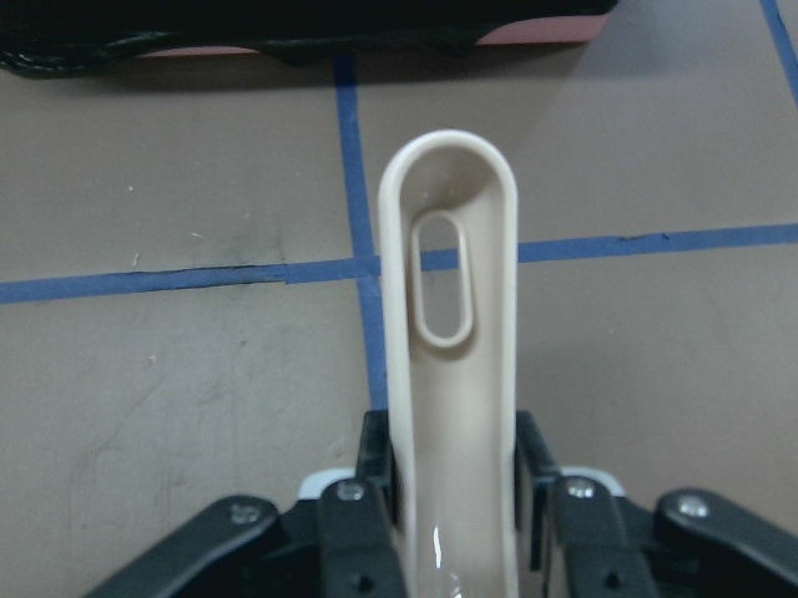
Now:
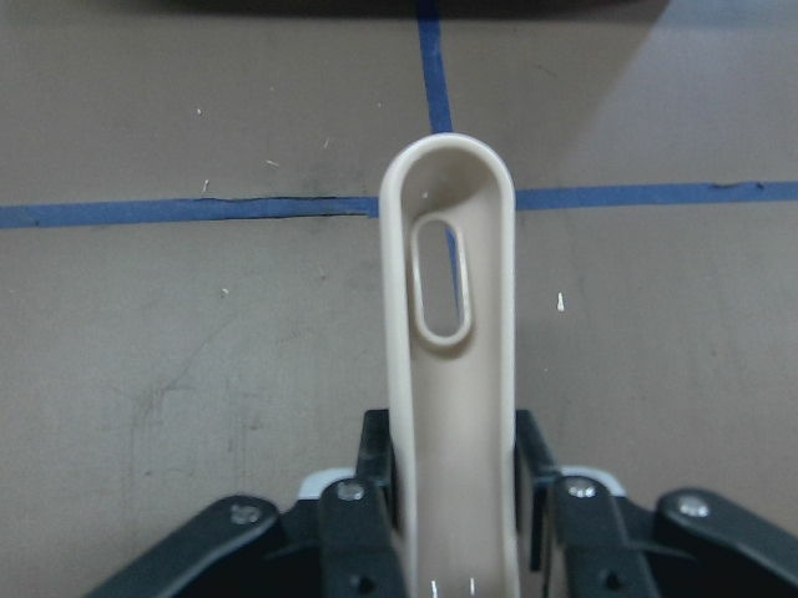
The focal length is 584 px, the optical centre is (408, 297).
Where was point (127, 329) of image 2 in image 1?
[66, 396]
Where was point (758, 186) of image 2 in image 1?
[664, 236]
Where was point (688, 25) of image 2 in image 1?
[600, 77]
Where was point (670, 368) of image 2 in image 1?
[562, 418]
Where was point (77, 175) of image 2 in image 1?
[22, 253]
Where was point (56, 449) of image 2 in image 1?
[5, 506]
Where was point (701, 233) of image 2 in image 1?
[600, 286]
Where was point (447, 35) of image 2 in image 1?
[363, 101]
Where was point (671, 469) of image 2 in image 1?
hidden
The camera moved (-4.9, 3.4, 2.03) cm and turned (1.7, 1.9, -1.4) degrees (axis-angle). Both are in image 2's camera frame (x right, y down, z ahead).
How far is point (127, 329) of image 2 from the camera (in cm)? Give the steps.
Match in image 1: (66, 396)
Lens distortion: small
Without the rotation = (66, 396) rotated by (-1.7, -1.9, 1.4) degrees = (35, 407)
Shift in x = 35 − 127 = -92 px
Pixels from centre = 35 − 408 = -373 px
Depth = (focal length × move right − pixels from centre × move ahead) ÷ shift = (584 × (-4.9) − (-373) × 2.03) ÷ (-92) = (-2861.6 − (-757.19)) ÷ (-92) = -2104.41 ÷ (-92) = 22.9 cm
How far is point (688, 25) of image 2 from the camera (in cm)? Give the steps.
Match in image 1: (600, 77)
Lens distortion: small
Without the rotation = (600, 77) rotated by (-1.7, -1.9, 1.4) degrees = (582, 103)
Shift in x = 582 − 688 = -106 px
Pixels from centre = 582 − 408 = 174 px
Depth = (focal length × move right − pixels from centre × move ahead) ÷ shift = (584 × (-4.9) − 174 × 2.03) ÷ (-106) = (-2861.6 − 353.22) ÷ (-106) = -3214.82 ÷ (-106) = 30.3 cm
